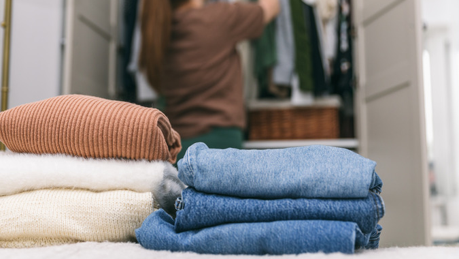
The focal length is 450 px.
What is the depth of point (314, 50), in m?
1.900
